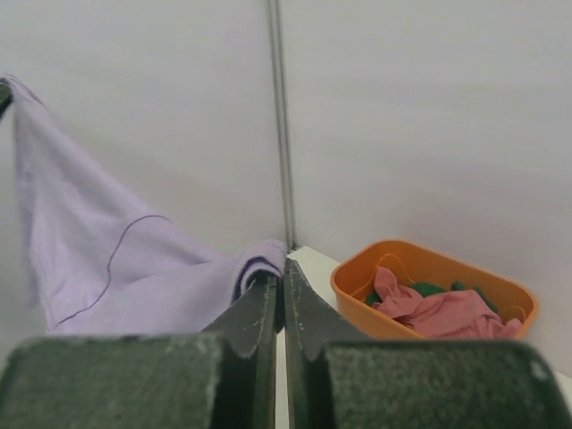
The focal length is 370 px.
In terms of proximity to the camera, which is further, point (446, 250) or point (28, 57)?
point (446, 250)

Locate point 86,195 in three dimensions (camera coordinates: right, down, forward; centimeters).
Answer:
(-14.9, -1.5, 27.6)

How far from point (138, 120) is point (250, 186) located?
393 millimetres

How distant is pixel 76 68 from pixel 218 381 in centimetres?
87.7

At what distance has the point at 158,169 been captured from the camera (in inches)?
36.53

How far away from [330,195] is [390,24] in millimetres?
482

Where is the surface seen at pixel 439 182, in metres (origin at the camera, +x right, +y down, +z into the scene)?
(0.345, -0.071, 0.835)

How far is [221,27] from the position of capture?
921 mm

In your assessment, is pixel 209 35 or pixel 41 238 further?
pixel 209 35

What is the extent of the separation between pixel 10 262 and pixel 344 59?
0.875 metres

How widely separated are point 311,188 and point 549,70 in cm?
67.3

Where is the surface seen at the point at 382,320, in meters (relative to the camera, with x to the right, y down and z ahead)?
(0.191, 0.210, 0.730)

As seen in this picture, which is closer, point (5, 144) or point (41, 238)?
point (41, 238)

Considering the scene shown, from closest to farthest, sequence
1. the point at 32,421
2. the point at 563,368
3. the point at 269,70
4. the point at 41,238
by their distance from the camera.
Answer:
the point at 32,421
the point at 41,238
the point at 563,368
the point at 269,70

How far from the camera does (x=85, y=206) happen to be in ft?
0.902

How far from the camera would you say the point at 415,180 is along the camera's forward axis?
2.887 ft

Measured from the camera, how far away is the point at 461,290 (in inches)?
33.24

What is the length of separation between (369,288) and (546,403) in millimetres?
983

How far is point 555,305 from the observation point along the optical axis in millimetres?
736

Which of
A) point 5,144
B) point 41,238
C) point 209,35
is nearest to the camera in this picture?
point 41,238

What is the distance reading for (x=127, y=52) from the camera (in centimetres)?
79.8

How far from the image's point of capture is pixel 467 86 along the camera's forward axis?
0.722 m

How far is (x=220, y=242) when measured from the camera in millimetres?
1139
